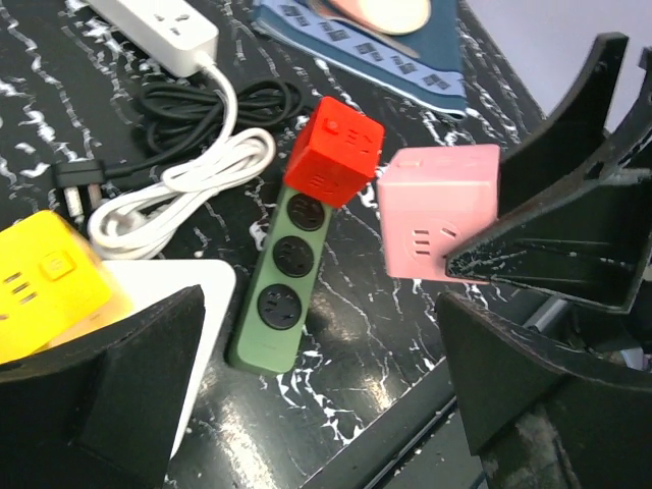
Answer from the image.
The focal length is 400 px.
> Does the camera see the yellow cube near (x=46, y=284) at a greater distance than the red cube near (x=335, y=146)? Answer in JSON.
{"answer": false}
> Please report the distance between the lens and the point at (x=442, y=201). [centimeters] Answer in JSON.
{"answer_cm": 19.6}
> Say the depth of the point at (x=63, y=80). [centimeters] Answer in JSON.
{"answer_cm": 32.9}
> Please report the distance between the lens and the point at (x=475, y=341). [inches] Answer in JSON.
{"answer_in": 4.5}
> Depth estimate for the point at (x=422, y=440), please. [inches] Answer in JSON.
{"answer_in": 13.9}
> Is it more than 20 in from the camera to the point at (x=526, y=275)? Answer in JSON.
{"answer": false}
